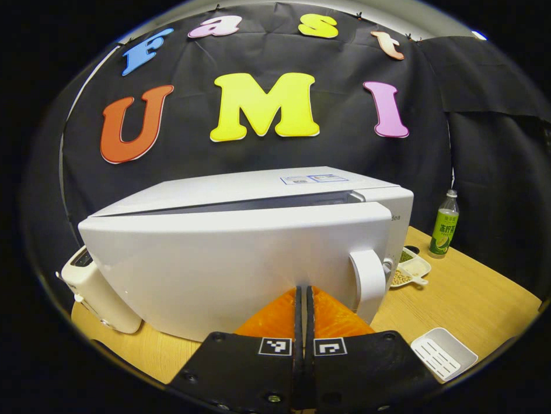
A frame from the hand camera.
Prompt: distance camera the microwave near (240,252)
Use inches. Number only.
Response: 4.9

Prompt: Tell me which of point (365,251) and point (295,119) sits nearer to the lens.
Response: point (365,251)

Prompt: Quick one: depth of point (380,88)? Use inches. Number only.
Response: 20.8

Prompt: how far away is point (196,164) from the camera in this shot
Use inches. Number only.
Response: 20.9

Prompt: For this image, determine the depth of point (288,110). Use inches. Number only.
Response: 21.6

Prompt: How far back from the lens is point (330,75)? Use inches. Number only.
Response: 20.8

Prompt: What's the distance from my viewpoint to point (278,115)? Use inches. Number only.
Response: 21.7

